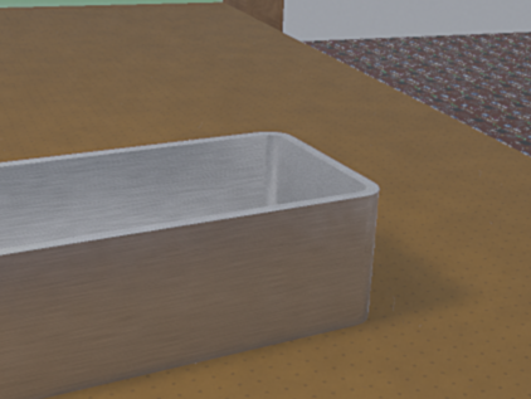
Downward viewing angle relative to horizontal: 21°
